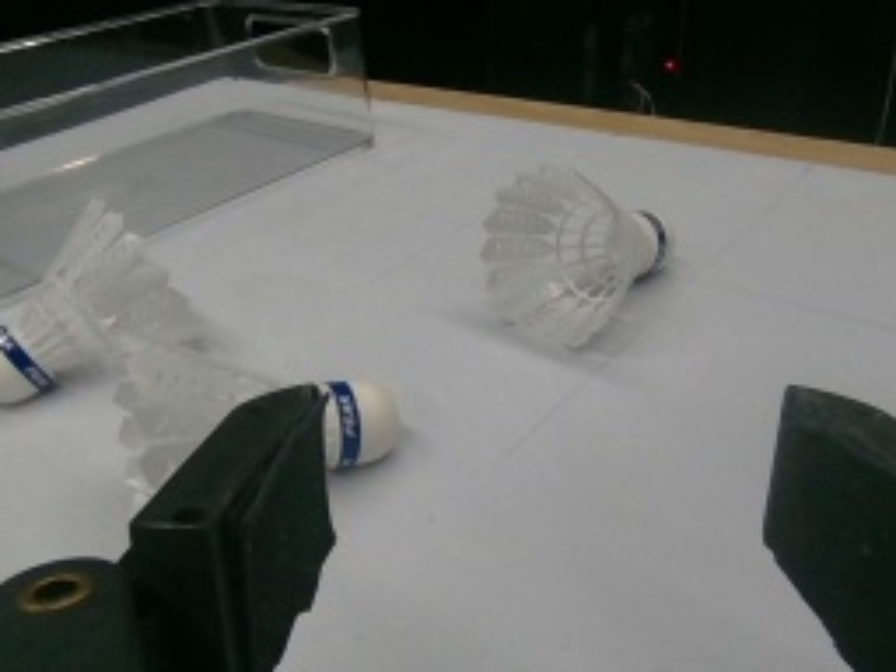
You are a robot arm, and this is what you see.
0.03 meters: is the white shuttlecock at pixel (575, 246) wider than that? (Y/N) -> Y
